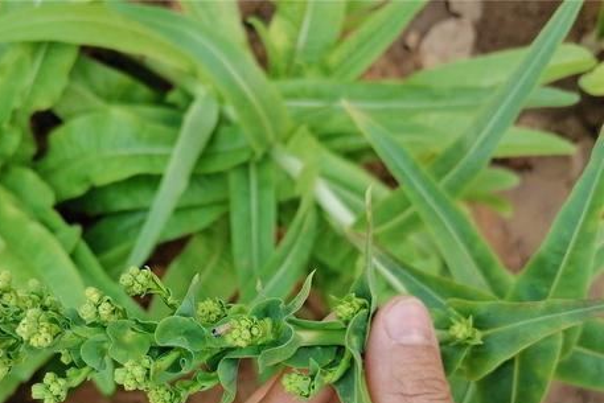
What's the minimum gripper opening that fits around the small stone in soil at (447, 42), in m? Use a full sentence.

Width-wise, the small stone in soil at (447, 42) comes in at 0.028 metres.

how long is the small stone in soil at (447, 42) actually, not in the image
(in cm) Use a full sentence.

The true length of the small stone in soil at (447, 42), not its pixel size, is 4.4 centimetres.

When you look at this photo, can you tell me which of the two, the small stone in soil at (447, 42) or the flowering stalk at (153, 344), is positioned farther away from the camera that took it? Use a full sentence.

From the camera's viewpoint, the farther of the small stone in soil at (447, 42) and the flowering stalk at (153, 344) is the small stone in soil.

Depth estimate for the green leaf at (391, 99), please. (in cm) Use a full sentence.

The distance from the camera to the green leaf at (391, 99) is 65.5 centimetres.

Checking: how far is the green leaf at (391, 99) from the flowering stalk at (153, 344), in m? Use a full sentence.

The Euclidean distance from the green leaf at (391, 99) to the flowering stalk at (153, 344) measures 0.283 metres.

